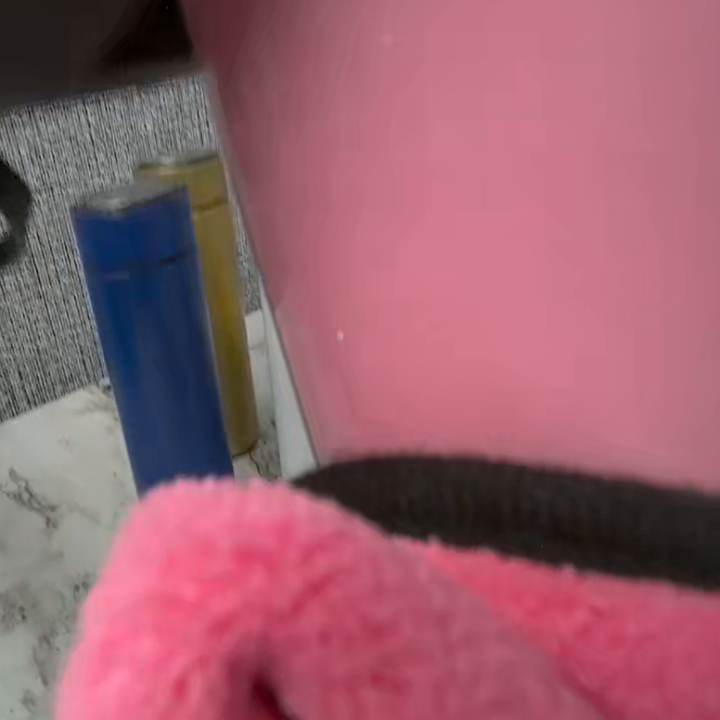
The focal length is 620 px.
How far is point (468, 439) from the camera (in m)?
0.068
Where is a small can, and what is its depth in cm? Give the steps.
Pixel: (131, 227)
Opposite edges: (100, 345), (207, 324)
Size in the image = sqrt((207 - 100)**2 + (345 - 324)**2) = 109 px
Physical size ~ 5.9 cm
Depth = focal length * physical size / size in the image = 620 * 5.9 / 109 = 33.6 cm
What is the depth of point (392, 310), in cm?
6.6
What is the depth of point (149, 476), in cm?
37.6
